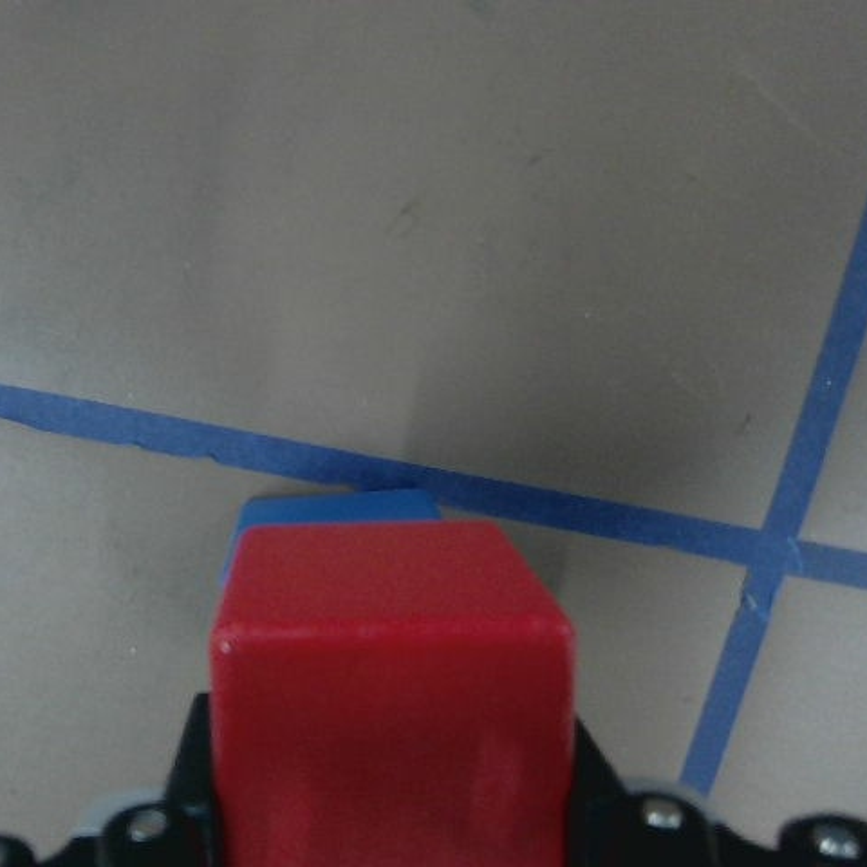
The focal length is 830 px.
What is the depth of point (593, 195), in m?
0.203
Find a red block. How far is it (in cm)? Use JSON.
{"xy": [392, 658], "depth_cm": 11.4}
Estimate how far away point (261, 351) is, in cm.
21.0
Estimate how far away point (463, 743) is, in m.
0.117
